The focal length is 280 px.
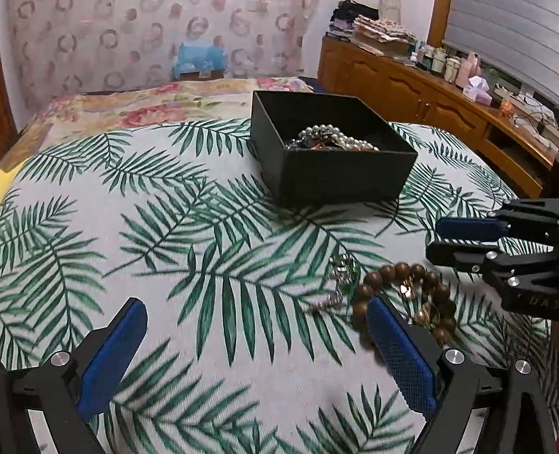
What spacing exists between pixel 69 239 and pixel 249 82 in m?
1.349

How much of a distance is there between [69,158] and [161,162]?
0.399 feet

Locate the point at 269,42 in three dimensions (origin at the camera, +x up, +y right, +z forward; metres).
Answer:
(1.384, -0.053, 1.788)

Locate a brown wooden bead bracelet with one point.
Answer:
(404, 275)

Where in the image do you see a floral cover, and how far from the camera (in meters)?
(148, 106), 1.037 meters

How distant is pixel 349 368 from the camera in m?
0.148

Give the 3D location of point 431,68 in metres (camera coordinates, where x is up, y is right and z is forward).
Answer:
(1.015, 1.014, 1.433)

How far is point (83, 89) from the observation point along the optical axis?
58.40 inches

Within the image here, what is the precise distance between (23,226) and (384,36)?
188.1 centimetres

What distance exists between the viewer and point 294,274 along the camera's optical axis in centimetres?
19.1

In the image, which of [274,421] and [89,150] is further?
[89,150]

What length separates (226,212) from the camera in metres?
0.222

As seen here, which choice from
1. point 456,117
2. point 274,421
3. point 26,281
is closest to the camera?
point 274,421

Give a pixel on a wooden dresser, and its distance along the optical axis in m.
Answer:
(418, 101), 1.311 m

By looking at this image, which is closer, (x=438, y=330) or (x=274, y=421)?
(x=274, y=421)

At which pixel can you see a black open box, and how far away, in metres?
[331,179], 0.222 metres

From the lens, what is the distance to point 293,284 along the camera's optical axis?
7.28 inches

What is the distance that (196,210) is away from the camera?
0.221 meters

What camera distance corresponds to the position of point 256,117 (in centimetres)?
26.8

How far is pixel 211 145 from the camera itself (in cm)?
29.2

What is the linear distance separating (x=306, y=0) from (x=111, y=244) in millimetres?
2262
